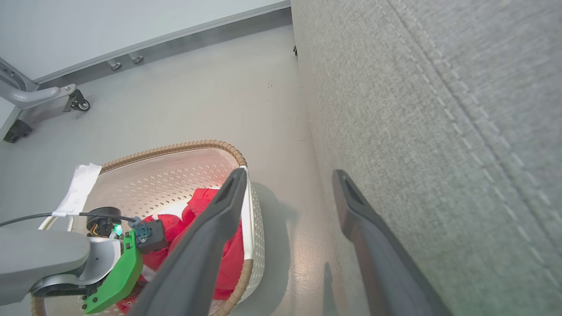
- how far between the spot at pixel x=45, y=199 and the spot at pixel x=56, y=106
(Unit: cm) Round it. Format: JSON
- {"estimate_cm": 34}
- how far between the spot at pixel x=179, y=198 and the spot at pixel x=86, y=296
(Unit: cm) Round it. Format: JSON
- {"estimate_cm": 21}
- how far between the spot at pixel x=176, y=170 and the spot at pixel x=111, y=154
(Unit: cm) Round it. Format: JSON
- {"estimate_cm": 34}
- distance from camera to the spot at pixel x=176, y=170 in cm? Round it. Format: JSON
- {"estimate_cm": 36}
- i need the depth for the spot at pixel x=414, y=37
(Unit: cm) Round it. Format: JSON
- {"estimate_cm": 10}
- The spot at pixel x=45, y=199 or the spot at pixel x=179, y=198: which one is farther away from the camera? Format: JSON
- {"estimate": "spot at pixel x=45, y=199"}
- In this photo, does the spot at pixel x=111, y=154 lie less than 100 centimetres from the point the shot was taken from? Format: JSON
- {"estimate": true}
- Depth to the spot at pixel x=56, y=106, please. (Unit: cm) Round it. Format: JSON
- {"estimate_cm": 68}
